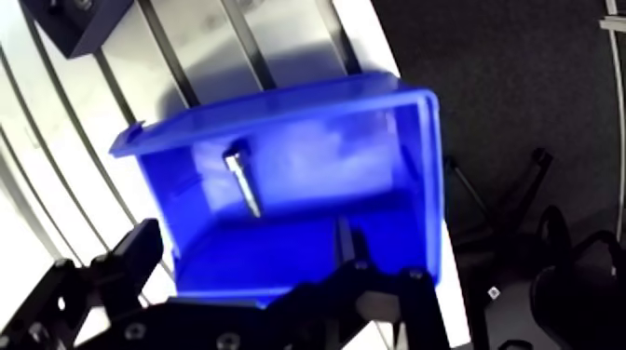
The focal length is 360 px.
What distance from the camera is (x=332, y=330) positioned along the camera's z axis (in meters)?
0.098

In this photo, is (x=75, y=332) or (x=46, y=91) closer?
(x=75, y=332)

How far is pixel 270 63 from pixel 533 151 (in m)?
1.137

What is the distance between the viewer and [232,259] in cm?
22.2

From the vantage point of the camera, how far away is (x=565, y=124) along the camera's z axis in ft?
3.195

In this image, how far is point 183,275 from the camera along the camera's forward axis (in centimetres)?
21.6

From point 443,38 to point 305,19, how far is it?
0.877 meters

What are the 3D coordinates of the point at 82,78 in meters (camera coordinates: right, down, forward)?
(-0.164, -0.077, 0.212)

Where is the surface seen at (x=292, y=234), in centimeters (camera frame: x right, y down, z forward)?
(-1.1, 3.2, 23.3)

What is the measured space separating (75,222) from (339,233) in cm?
25.6

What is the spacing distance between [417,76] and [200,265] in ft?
3.005

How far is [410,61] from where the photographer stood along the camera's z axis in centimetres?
95.0

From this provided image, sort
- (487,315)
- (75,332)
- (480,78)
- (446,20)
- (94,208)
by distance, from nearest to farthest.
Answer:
(75,332), (94,208), (487,315), (446,20), (480,78)

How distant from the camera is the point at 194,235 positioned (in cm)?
23.7

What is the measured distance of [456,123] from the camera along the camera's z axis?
1016mm

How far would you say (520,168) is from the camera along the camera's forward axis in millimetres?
1061

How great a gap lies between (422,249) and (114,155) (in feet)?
0.548

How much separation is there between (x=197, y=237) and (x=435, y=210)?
16.1 cm

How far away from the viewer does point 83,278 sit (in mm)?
119

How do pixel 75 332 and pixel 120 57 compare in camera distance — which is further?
pixel 120 57

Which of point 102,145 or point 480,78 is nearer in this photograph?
point 102,145

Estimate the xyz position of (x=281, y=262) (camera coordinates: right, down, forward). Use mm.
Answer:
(-16, 47, 210)

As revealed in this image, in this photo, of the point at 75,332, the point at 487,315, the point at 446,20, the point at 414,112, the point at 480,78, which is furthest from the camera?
the point at 480,78
